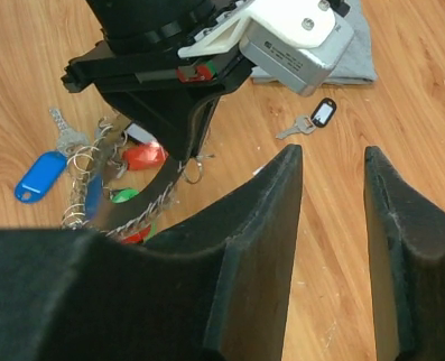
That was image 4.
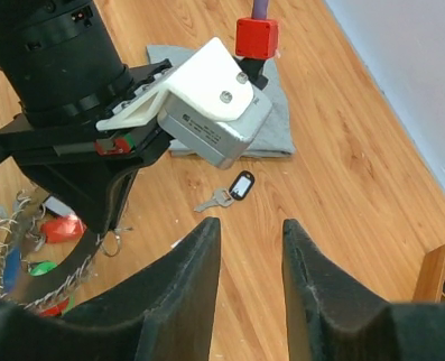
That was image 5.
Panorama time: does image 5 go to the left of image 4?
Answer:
No.
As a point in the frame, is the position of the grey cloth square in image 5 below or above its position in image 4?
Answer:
Below.
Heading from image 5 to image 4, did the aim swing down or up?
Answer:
Down.
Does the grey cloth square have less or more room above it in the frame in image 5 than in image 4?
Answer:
More.
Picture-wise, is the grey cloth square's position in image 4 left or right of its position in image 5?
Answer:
Right.
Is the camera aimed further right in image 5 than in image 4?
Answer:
Yes.
